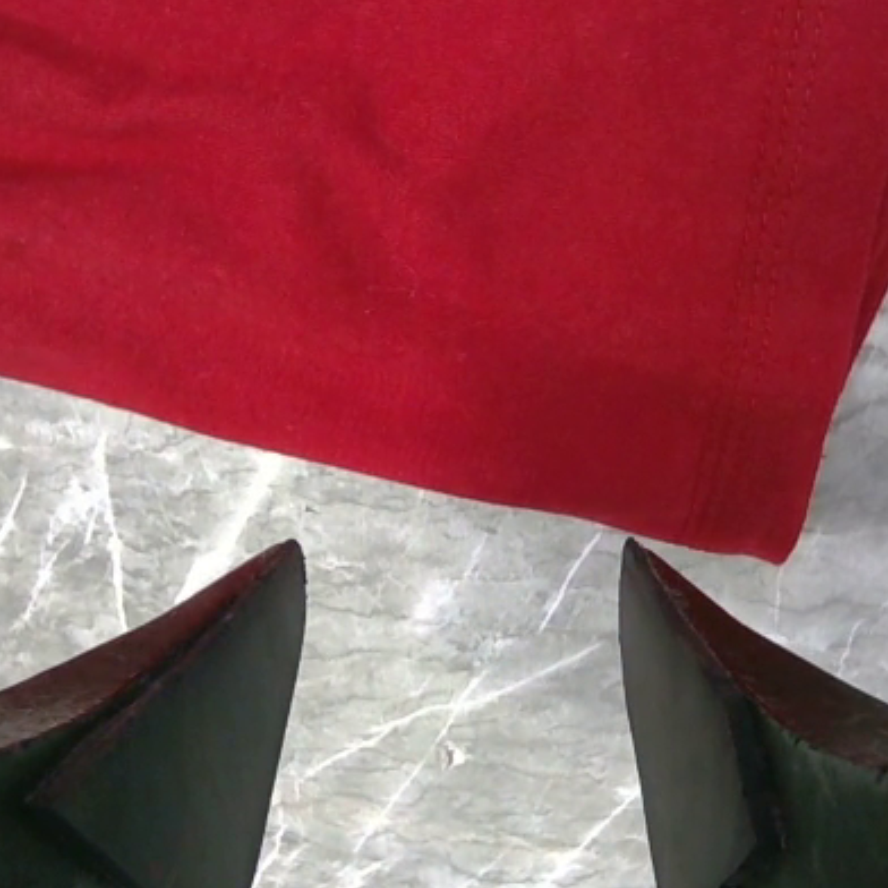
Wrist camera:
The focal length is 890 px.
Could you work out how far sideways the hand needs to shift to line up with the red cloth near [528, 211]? Maybe 1.3 centimeters to the right.
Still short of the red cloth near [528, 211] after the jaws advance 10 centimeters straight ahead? No.
